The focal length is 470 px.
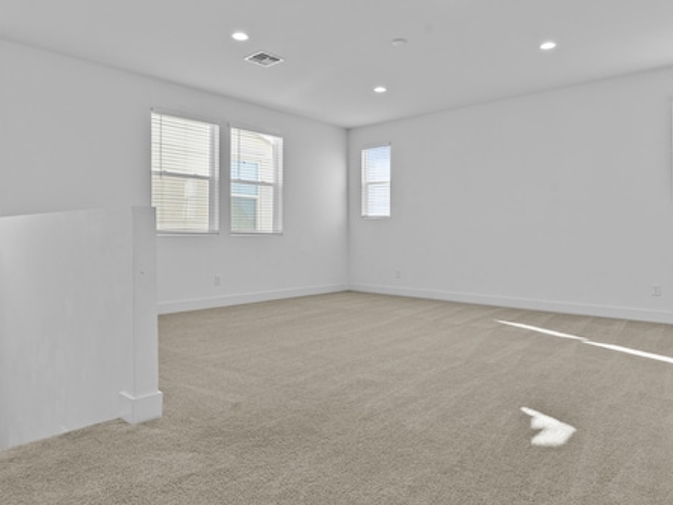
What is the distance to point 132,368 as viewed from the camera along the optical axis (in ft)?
7.61

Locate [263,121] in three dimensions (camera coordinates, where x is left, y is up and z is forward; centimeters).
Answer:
(102, 185, 668)

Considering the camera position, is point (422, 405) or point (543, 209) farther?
point (543, 209)

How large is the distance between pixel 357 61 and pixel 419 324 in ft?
9.31

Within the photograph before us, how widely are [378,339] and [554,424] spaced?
206 cm

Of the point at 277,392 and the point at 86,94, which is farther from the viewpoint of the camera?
the point at 86,94

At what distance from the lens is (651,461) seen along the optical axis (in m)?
1.88

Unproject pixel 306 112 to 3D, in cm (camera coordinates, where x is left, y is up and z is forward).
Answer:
(44, 207, 694)

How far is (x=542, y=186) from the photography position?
5756 mm

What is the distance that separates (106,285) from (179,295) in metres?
3.41

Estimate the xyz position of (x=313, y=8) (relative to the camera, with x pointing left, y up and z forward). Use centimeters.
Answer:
(18, 195, 376)

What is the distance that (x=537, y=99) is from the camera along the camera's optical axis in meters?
5.79

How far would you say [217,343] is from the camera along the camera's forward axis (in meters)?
4.06

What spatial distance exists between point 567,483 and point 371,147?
6.47m

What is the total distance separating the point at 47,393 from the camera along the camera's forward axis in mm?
3145

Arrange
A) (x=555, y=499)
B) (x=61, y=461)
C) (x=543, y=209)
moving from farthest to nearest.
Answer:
(x=543, y=209), (x=61, y=461), (x=555, y=499)

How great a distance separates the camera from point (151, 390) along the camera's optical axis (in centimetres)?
239

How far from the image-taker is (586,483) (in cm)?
171

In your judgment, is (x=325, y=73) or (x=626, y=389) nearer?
(x=626, y=389)

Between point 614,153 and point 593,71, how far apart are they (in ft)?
3.06

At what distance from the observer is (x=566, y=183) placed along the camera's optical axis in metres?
5.55

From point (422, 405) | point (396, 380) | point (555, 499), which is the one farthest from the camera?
point (396, 380)

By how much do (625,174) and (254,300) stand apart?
4872 millimetres
